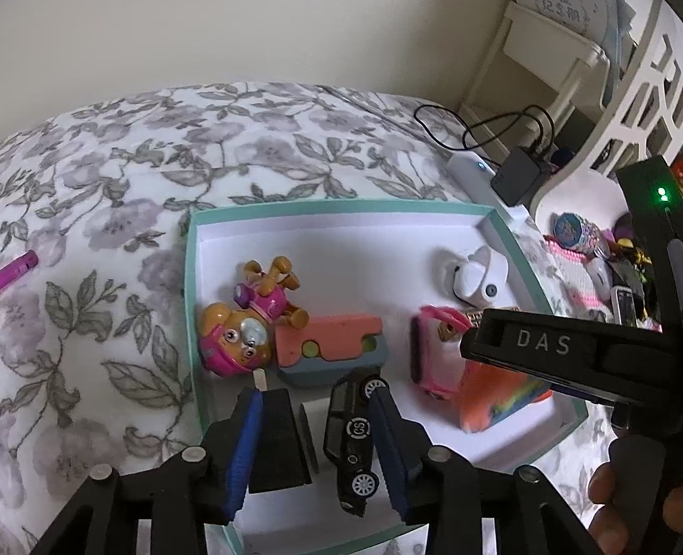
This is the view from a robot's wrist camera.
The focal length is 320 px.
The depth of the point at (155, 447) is 14 centimetres.
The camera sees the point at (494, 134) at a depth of 51 centimetres.
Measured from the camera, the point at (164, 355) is 18 centimetres away.
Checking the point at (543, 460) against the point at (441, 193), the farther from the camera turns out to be the point at (441, 193).
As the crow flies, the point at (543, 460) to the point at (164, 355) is 31 centimetres.
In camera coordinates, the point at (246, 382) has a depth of 18 centimetres.
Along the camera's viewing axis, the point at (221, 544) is 12 centimetres out.
